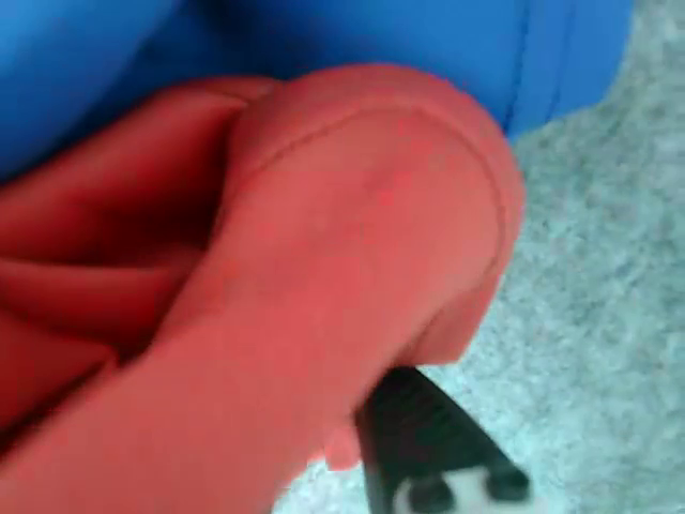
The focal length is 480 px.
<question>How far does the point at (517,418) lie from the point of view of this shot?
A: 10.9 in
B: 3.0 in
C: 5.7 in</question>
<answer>C</answer>
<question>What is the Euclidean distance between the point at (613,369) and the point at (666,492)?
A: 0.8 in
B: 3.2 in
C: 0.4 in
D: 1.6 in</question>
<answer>B</answer>
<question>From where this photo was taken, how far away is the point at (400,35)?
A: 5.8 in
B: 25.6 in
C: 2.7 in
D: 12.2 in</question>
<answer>C</answer>
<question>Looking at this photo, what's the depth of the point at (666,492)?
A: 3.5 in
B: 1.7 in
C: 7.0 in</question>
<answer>C</answer>
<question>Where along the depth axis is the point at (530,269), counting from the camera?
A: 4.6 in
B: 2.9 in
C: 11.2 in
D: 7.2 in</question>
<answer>A</answer>
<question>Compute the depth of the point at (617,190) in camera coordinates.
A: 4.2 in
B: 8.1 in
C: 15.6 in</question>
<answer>A</answer>
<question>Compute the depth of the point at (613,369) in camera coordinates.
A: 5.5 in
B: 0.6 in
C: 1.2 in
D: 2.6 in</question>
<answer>A</answer>
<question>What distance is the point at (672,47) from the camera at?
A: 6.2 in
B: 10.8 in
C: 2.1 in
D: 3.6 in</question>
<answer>D</answer>
